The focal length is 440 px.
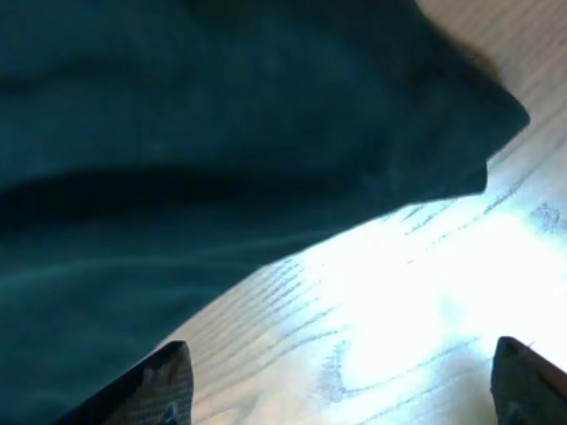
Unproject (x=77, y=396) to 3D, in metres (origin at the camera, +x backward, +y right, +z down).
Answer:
(-0.317, -0.138, 0.125)

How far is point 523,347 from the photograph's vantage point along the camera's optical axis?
0.263ft

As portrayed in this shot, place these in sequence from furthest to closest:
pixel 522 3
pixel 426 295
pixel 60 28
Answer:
pixel 426 295 > pixel 60 28 > pixel 522 3

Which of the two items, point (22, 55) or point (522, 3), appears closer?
point (522, 3)

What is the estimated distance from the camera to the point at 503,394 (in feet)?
0.276

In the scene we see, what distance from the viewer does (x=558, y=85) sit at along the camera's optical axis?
0.632 ft

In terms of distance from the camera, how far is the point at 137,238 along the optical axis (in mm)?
251

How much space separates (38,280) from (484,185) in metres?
0.256

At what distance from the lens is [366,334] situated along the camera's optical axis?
26.7 centimetres

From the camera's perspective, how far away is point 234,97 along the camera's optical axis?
0.714ft

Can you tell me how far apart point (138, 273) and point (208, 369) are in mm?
81

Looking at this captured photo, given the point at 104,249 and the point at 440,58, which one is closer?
the point at 440,58

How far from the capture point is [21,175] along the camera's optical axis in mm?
250

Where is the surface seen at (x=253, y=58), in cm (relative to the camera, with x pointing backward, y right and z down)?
(-20.8, -1.3, -7.2)

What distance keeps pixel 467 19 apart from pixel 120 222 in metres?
0.201

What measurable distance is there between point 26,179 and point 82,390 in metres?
0.150

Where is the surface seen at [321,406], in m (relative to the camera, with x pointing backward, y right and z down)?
(-0.297, 0.026, 0.131)

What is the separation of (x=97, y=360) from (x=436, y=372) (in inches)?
8.56

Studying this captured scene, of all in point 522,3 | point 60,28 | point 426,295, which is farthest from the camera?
point 426,295

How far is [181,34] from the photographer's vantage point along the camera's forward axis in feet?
0.685

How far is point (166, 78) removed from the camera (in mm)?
219

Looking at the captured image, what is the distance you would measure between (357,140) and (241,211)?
0.072 m

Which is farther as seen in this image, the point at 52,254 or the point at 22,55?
the point at 52,254
